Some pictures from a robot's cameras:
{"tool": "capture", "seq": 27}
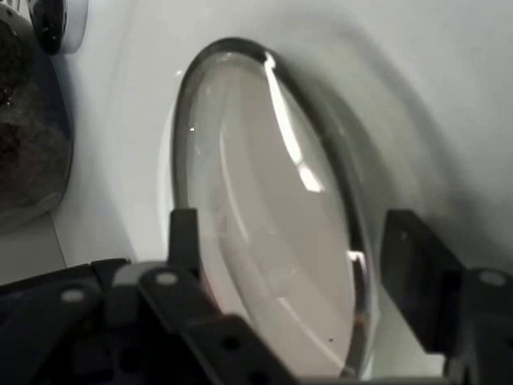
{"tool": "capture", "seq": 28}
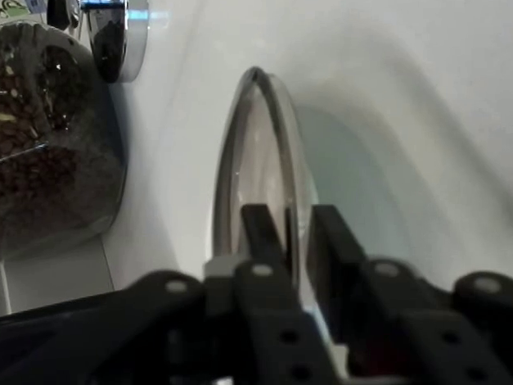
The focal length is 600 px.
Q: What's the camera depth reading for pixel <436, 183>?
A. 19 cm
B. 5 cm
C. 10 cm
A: A. 19 cm
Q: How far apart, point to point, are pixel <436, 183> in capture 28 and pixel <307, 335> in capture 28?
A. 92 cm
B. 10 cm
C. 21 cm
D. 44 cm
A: B. 10 cm
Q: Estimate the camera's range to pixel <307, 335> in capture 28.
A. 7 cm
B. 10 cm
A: B. 10 cm
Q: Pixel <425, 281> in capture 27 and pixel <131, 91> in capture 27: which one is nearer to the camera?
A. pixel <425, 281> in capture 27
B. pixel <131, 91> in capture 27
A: A. pixel <425, 281> in capture 27
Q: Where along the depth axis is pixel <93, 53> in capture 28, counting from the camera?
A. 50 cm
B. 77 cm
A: A. 50 cm
